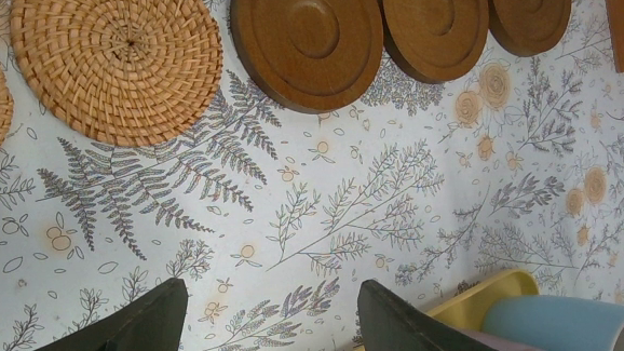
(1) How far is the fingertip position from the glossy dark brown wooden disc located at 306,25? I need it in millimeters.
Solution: 196 mm
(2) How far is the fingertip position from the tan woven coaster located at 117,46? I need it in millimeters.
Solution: 161 mm
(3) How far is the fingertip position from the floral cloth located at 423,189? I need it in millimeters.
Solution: 221 mm
